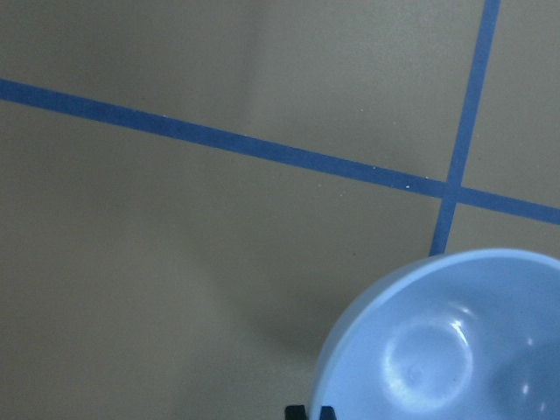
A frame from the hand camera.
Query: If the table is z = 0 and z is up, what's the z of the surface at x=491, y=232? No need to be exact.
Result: It's 0.00 m up.
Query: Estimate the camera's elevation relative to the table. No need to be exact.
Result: It's 0.22 m up.
